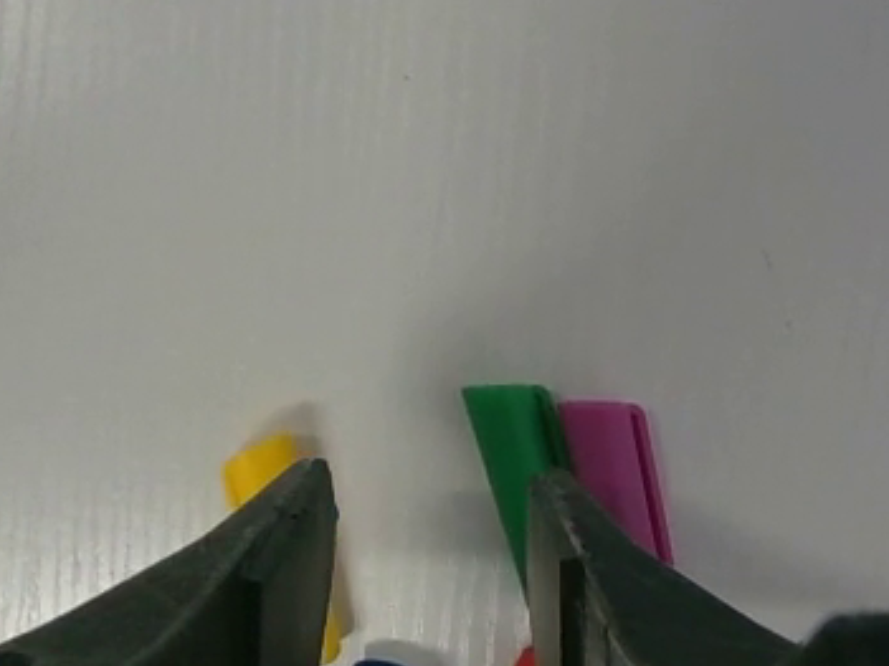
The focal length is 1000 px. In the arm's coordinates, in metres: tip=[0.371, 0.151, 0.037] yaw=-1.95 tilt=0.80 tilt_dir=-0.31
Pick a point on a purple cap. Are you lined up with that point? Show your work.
Purple cap: pixel (609, 434)
Going straight down, the gripper lands at: (460, 444)
Error right in the picture ≈ 0.025 m
Error up in the picture ≈ 0.004 m
Picture right, in the arm's axes = (cos(yaw), sin(yaw)) = (cos(-1.95), sin(-1.95)) = (-0.370, -0.929)
Picture up, in the arm's axes = (-sin(yaw), cos(yaw)) = (0.929, -0.370)
Move = error right * picture right + error up * picture up = 0.025 * (-0.370, -0.929) + 0.004 * (0.929, -0.370) = (-0.006, -0.025) m
New position = tip + move = (0.371, 0.151) + (-0.006, -0.025) = (0.365, 0.126) m
Length of the move = sqrt((-0.006)^2 + (-0.025)^2) = 0.026 m
Lined up (within 0.02 m)? 0.026 >= 0.02, so no
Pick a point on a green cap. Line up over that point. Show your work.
Green cap: pixel (512, 419)
Going straight down, the gripper lands at: (460, 444)
Error right in the picture ≈ 0.009 m
Error up in the picture ≈ 0.006 m
Picture right, in the arm's axes = (cos(yaw), sin(yaw)) = (cos(-1.95), sin(-1.95)) = (-0.370, -0.929)
Picture up, in the arm's axes = (-sin(yaw), cos(yaw)) = (0.929, -0.370)
Move = error right * picture right + error up * picture up = 0.009 * (-0.370, -0.929) + 0.006 * (0.929, -0.370) = (0.002, -0.011) m
New position = tip + move = (0.371, 0.151) + (0.002, -0.011) = (0.373, 0.140) m
Length of the move = sqrt(0.002^2 + (-0.011)^2) = 0.011 m
Already lined up (within 0.02 m)? 0.011 < 0.02, so yes
